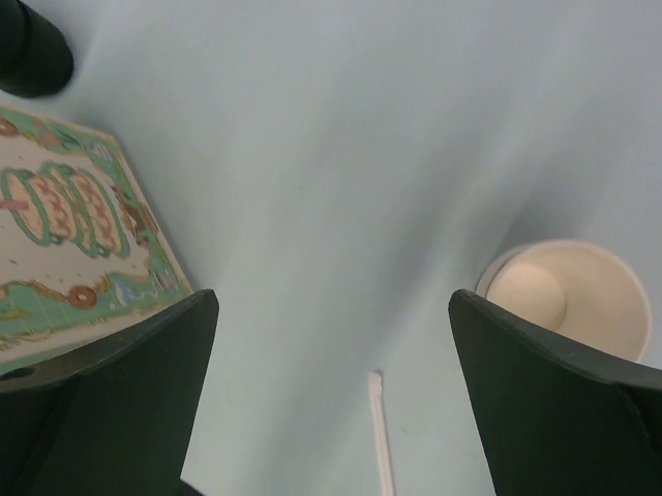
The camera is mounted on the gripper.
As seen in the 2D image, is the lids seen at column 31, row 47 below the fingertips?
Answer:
no
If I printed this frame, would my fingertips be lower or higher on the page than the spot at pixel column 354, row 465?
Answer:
higher
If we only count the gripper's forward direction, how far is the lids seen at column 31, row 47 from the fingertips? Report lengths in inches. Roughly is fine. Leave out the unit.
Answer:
13
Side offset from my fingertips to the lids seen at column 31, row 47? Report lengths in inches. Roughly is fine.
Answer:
left by 12
